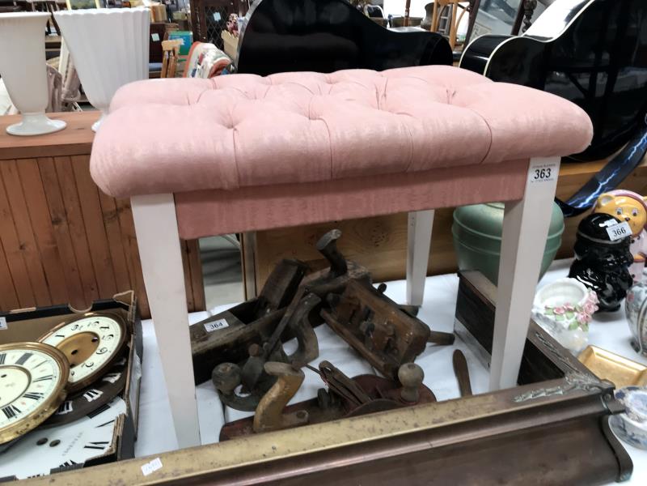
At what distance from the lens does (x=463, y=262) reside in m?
1.04

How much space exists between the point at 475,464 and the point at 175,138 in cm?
49

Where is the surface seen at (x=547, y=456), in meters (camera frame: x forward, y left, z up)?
(0.61, -0.27, -0.26)

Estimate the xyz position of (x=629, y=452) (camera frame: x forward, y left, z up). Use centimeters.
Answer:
(72, -44, -30)

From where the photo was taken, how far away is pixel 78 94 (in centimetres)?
191

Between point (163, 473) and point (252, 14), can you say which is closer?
point (163, 473)

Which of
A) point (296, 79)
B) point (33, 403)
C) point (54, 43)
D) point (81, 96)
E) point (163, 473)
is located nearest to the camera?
point (163, 473)

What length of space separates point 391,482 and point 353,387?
170 millimetres

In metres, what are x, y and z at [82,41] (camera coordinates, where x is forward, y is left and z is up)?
(0.79, 0.38, 0.32)

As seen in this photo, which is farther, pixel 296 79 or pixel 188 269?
pixel 188 269

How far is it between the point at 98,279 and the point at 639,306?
972 mm

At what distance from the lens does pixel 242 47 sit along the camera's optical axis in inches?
40.4

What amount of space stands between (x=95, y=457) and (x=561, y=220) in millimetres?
875

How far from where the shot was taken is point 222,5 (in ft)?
9.24

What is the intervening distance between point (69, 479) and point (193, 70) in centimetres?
129

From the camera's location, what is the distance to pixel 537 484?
1.97 ft

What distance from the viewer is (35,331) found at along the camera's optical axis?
841 millimetres

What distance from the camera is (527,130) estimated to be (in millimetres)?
577

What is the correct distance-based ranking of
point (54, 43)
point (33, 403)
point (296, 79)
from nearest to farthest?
point (33, 403) < point (296, 79) < point (54, 43)

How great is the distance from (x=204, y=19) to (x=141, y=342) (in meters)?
2.36

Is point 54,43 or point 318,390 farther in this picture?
point 54,43

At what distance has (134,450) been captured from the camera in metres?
0.73

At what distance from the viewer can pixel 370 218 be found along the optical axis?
3.56 ft
